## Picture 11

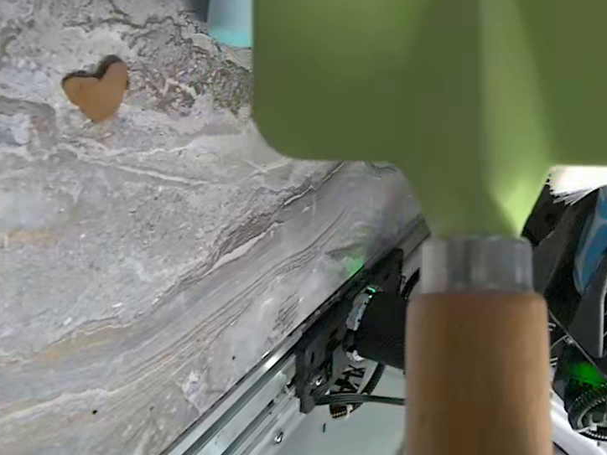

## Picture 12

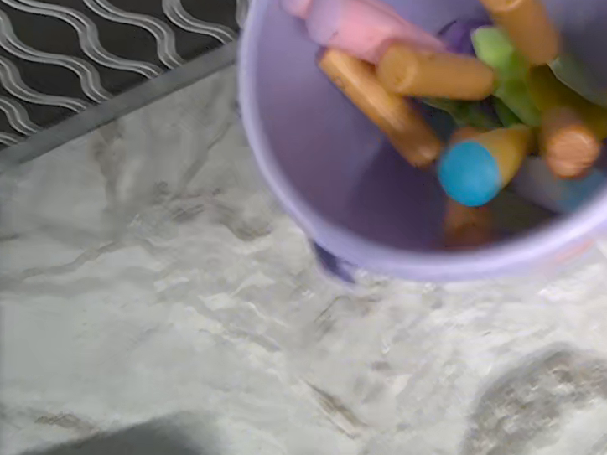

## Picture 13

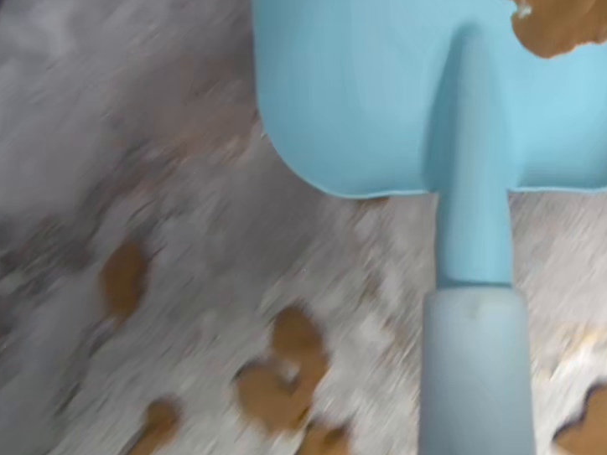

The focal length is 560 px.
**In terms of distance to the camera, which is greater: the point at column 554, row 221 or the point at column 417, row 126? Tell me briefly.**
the point at column 554, row 221

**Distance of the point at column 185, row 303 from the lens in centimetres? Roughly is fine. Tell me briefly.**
I'd estimate 24 cm.

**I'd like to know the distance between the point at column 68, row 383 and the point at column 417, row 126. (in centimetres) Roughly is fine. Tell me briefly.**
Roughly 19 cm in a straight line.

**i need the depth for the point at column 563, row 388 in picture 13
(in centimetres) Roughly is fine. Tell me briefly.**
It's roughly 18 cm from the lens.

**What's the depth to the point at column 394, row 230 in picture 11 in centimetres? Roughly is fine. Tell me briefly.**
Depth: 62 cm.

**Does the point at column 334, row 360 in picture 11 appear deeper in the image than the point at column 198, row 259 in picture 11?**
Yes.

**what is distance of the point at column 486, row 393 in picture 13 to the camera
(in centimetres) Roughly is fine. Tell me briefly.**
The camera is 8 cm from the point at column 486, row 393 in picture 13.

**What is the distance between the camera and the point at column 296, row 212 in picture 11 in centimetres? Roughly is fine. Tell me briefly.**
45 cm, roughly.

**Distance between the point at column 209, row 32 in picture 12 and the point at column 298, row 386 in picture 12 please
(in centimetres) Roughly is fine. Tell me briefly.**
They're about 31 cm apart.

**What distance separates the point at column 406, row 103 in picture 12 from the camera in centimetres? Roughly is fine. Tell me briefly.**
About 30 cm from the camera.

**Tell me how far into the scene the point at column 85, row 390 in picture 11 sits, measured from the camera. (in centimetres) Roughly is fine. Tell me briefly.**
About 32 cm from the camera.

